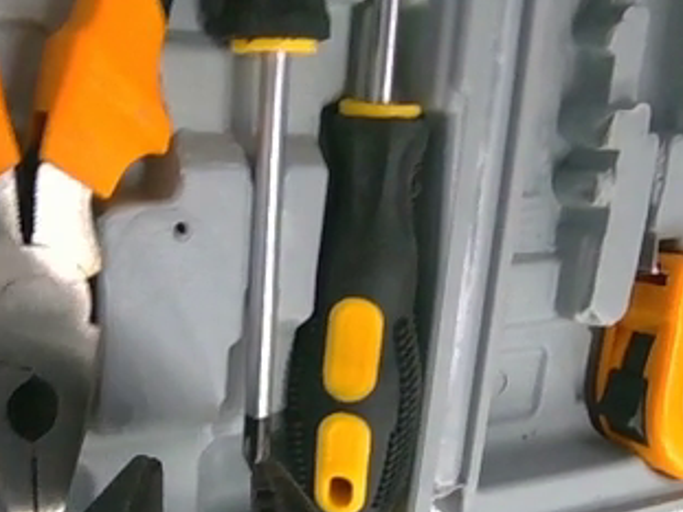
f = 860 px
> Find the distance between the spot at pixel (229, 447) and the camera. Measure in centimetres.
16
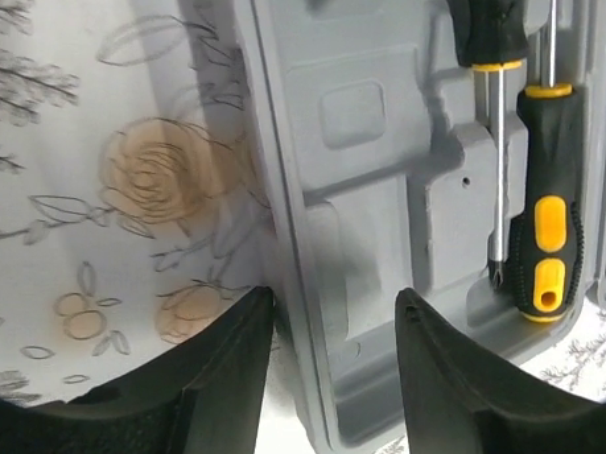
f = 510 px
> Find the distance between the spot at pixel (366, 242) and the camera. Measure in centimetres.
15
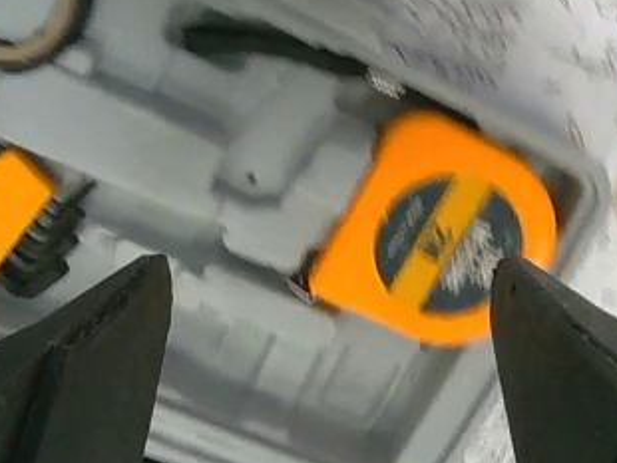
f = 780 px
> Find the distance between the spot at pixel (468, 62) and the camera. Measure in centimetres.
22
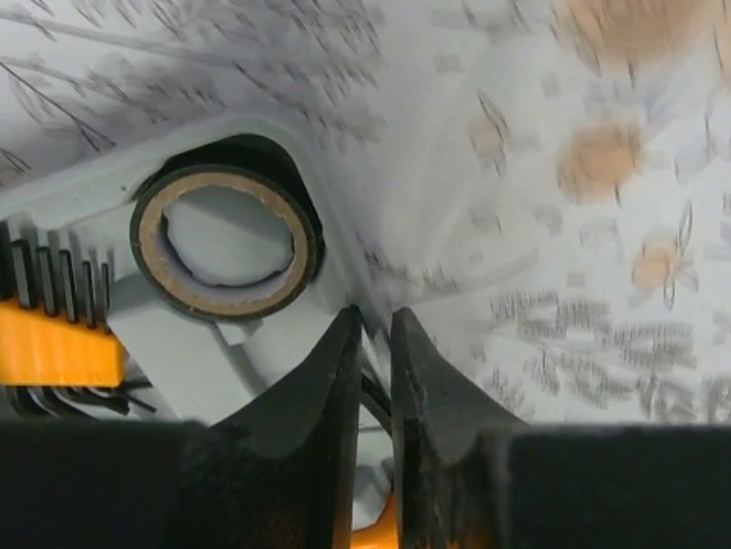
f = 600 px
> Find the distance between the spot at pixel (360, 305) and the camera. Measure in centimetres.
16
